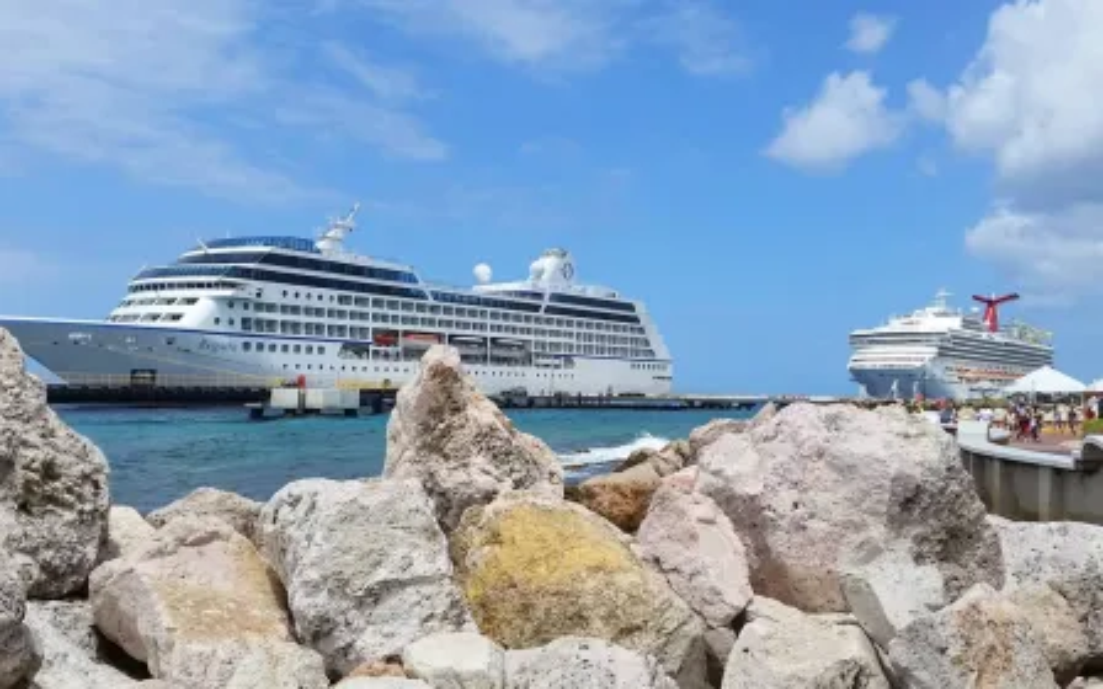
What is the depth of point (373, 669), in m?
4.373
